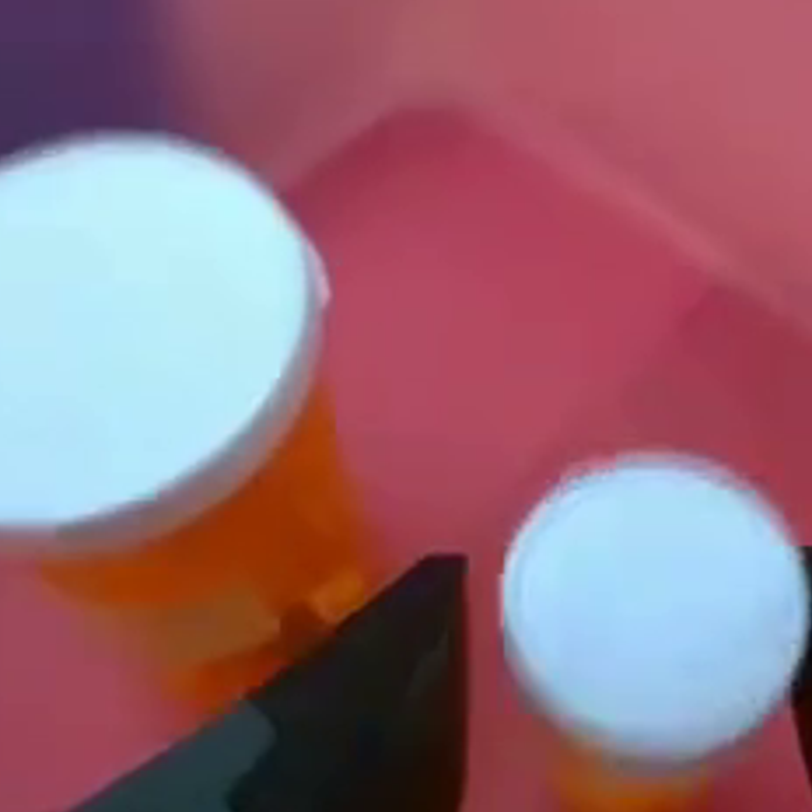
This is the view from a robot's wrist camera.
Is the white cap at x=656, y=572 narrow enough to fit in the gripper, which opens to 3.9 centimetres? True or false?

true

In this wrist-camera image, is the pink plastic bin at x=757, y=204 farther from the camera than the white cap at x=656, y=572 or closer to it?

farther

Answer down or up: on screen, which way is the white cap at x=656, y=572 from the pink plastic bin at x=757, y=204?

down

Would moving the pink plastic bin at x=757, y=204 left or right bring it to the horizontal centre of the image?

left

